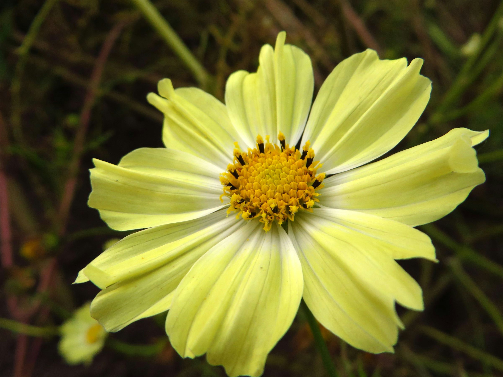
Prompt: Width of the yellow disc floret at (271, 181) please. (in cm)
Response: 1.5 cm

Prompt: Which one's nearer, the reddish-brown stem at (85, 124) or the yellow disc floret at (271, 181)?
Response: the yellow disc floret

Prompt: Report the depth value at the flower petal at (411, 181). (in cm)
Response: 8.1 cm

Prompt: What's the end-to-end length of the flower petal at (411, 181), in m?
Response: 0.023 m

